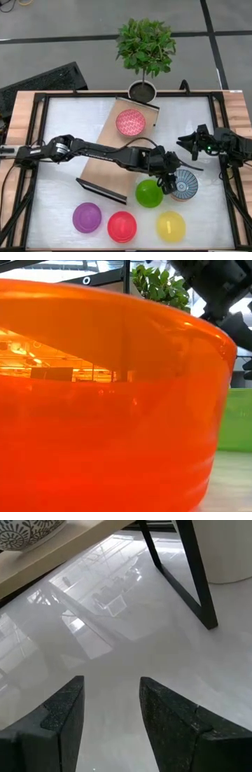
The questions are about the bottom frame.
Find the depth of the table at pixel (109, 709).
(1) 3.5 inches
(2) 16.2 inches
(3) 5.8 inches
(4) 9.7 inches
(4)
Find the depth of pixel (56, 546).
(1) 7.5 inches
(2) 3.5 inches
(3) 16.0 inches
(1)
Find the depth of pixel (122, 709).
(1) 9.5 inches
(2) 17.2 inches
(1)
Find the depth of pixel (100, 580).
(1) 19.4 inches
(2) 9.4 inches
(3) 27.9 inches
(4) 13.5 inches
(1)
Find the depth of pixel (124, 722).
(1) 9.0 inches
(2) 6.2 inches
(1)
Find the depth of pixel (13, 654).
(1) 33.1 inches
(2) 16.7 inches
(2)
Estimate how far from the lens pixel (192, 702) is.
(1) 3.1 inches
(2) 1.7 inches
(1)
Estimate how far from the lens pixel (88, 702) is.
(1) 7.2 inches
(2) 10.4 inches
(3) 3.5 inches
(4) 5.0 inches
(2)
